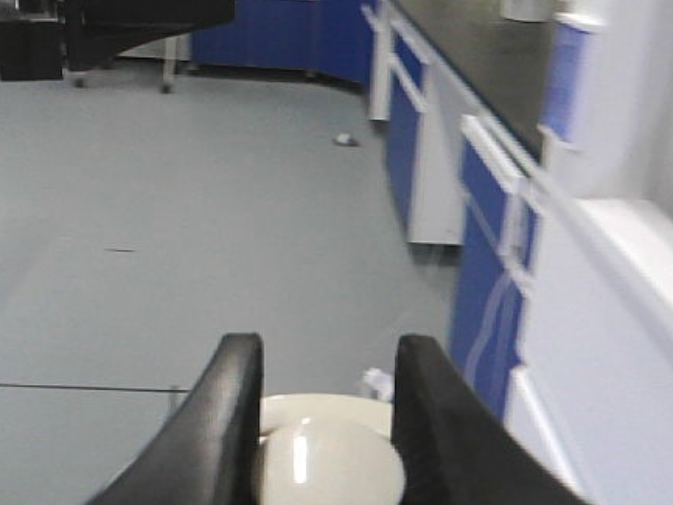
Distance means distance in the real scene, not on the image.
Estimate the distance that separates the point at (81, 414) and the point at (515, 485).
1.76 metres
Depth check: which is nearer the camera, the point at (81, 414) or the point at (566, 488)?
The point at (566, 488)
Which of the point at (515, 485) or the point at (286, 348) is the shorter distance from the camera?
The point at (515, 485)
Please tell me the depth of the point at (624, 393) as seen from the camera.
0.62 metres
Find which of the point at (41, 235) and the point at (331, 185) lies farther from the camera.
The point at (331, 185)
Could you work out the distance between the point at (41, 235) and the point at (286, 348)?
1.00 metres
